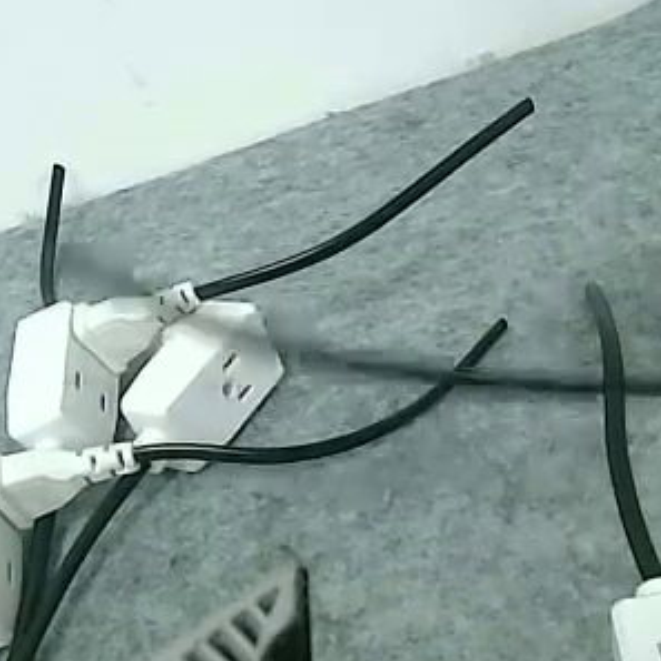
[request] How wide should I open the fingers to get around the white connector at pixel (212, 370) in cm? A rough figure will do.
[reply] 3 cm
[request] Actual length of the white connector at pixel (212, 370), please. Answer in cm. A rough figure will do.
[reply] 5 cm
